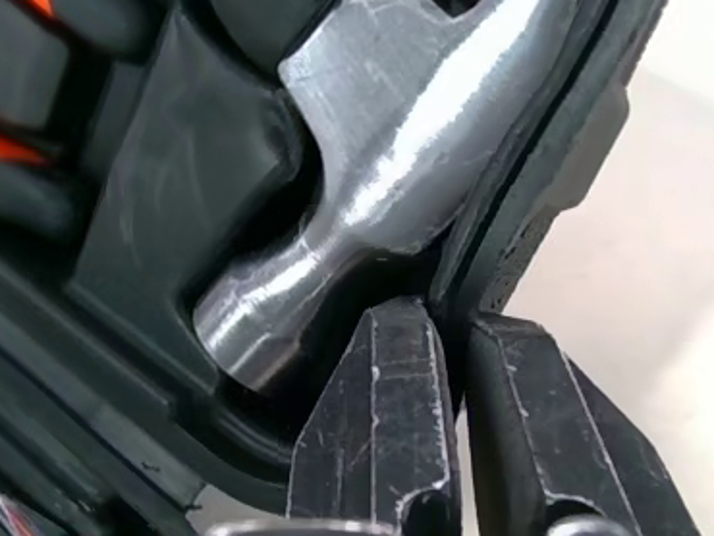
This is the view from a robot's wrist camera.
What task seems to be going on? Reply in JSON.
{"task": "using a gripper at a tool case, either taking out or putting away a hammer"}
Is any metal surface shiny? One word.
Yes
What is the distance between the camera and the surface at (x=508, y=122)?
Depth: 9.8 cm.
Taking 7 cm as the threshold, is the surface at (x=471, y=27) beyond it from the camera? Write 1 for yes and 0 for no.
1
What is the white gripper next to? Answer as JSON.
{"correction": "the gripper is black, not white", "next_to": "the edge of a dark tool case, by a metal hammer head"}
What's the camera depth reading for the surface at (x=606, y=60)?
8.7 cm or so.
